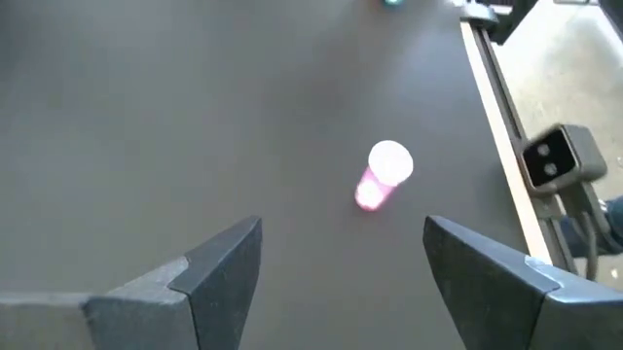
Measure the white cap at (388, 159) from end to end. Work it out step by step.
Real size ≈ 2.9 cm
Endpoints: (377, 144), (404, 180)
Size in pixels = √((404 - 377)² + (180 - 144)²) = 45 px
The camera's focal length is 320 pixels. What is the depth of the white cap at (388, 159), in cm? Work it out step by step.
Depth = focal length × real size / size in pixels = 320 × 2.9 / 45 = 20.6 cm
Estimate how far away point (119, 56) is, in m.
0.29
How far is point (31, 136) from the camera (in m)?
0.24
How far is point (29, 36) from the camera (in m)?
0.29
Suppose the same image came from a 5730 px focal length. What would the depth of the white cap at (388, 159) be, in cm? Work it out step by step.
Depth = focal length × real size / size in pixels = 5730 × 2.9 / 45 = 369.3 cm
